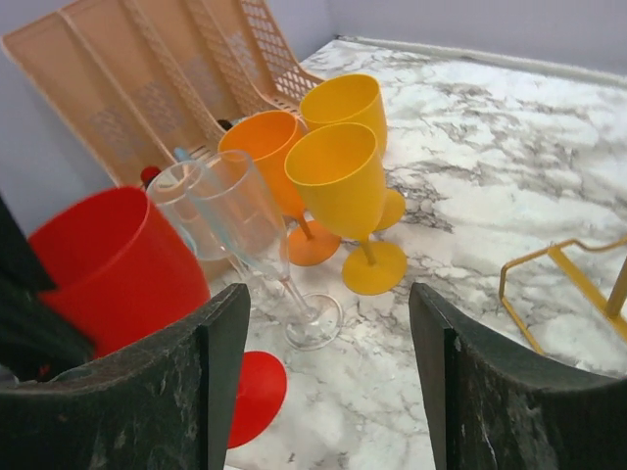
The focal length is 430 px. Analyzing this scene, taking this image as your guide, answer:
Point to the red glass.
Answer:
(119, 264)

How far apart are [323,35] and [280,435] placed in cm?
86.2

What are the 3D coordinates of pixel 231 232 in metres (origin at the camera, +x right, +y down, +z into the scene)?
(-0.061, -0.002, 0.328)

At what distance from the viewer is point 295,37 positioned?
3.035 feet

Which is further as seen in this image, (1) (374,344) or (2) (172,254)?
(1) (374,344)

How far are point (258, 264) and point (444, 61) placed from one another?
1.860ft

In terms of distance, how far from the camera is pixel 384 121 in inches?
16.92

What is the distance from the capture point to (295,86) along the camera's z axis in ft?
2.396

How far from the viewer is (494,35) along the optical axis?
26.84 inches

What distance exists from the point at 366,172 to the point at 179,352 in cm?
27.5

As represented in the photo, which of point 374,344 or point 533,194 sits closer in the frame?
point 374,344

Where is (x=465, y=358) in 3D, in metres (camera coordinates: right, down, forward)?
(0.029, 0.024, 0.079)

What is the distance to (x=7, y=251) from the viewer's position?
0.179 meters

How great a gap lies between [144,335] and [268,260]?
0.512 feet

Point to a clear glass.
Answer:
[252,229]

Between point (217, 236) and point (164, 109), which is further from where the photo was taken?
point (164, 109)

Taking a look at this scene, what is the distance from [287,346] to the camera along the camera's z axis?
1.475ft

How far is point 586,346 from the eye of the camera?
345 millimetres

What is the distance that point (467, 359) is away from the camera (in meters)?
0.078
